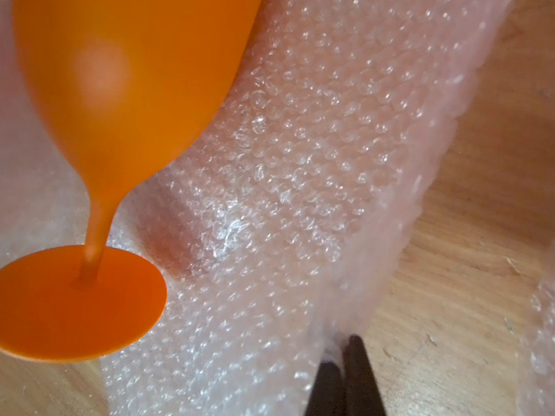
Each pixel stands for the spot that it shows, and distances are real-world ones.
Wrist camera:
Next, the distance between pixel x=259, y=113 and pixel x=96, y=309.
11.1 cm
What is the distance between pixel x=240, y=85 and pixel x=43, y=273, measured point to point?
12.5 cm
From where this photo was taken, how far away is pixel x=259, y=113?
15.0 cm
Between pixel x=98, y=299 and pixel x=240, y=85, what's closest to the camera?
Pixel x=240, y=85
Need the closer of pixel x=96, y=309 and pixel x=322, y=104 to the camera.
Pixel x=322, y=104
Depth to pixel x=177, y=225, please.
18.6 cm
Tell me if pixel x=43, y=273 is nearer to the camera than 15 cm. (Y/N)
N
distance from pixel x=322, y=104 to pixel x=177, y=225?
9.7 cm
